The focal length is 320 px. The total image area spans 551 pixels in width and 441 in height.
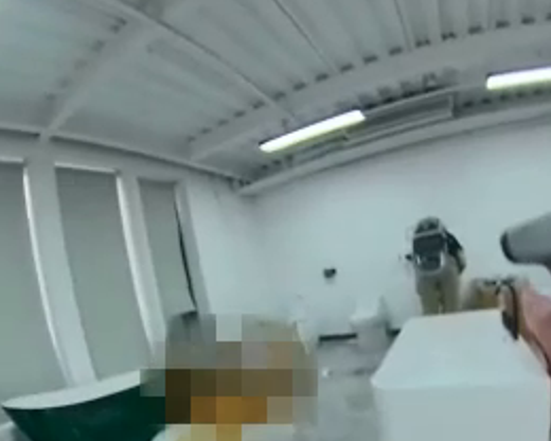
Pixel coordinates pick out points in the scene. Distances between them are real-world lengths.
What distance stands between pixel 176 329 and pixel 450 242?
3.09m

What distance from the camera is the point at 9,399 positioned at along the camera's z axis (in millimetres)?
1733

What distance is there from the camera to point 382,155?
4.48 m

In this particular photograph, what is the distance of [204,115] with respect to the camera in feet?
11.22

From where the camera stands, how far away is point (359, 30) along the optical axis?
252.5cm

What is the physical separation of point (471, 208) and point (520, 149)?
1023mm

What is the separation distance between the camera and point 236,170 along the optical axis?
481.5 cm

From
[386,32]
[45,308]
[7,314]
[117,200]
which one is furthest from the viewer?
[117,200]

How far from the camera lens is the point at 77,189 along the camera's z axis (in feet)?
9.41

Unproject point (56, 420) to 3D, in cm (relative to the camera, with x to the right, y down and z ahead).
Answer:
(-138.6, 114.8, 147.4)

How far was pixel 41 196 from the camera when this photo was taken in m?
2.47

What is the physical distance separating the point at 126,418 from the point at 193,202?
2.77 meters

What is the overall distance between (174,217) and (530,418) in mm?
3922

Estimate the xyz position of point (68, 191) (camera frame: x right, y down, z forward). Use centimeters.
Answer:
(-191.5, -35.4, 278.5)

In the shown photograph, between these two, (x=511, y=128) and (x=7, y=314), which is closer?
(x=7, y=314)

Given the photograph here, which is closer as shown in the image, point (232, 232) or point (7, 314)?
point (7, 314)

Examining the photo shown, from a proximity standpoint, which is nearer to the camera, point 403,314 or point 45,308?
point 45,308

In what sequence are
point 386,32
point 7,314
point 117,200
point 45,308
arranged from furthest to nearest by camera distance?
point 117,200 > point 386,32 > point 45,308 > point 7,314

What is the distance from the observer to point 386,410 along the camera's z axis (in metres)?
1.14

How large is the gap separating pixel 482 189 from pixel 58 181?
4722 millimetres

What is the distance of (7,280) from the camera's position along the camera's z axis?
81.57 inches

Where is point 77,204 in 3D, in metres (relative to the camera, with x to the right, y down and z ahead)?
(-1.860, -0.231, 2.831)

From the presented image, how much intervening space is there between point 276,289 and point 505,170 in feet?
11.92
